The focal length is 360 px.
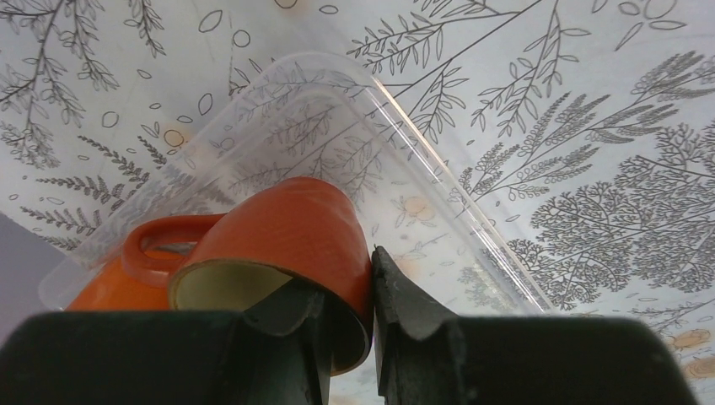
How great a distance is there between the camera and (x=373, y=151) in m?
0.151

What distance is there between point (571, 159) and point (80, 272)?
0.881 feet

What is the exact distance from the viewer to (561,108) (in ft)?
0.436

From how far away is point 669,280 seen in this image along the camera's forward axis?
18.4 centimetres

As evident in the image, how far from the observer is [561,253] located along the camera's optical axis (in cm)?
17.8

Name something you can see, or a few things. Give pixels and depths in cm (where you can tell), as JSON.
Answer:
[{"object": "orange mug", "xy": [279, 245], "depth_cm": 9.8}, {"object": "clear tray", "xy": [396, 110]}]

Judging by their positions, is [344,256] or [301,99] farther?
[301,99]

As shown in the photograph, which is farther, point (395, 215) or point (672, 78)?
point (395, 215)

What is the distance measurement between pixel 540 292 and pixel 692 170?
0.289 feet

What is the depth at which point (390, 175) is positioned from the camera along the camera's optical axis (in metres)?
0.158

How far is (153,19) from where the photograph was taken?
12.5 centimetres

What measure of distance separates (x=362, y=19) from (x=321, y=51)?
1.8 centimetres

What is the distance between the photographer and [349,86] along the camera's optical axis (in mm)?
135

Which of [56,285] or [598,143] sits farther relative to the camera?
[56,285]

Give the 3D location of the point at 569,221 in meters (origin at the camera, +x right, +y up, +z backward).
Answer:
(0.097, -0.007, -0.165)

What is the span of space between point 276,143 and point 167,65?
0.049 metres

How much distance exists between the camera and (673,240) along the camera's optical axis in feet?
0.549

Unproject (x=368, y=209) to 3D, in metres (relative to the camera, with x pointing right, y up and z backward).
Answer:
(0.004, -0.002, -0.171)
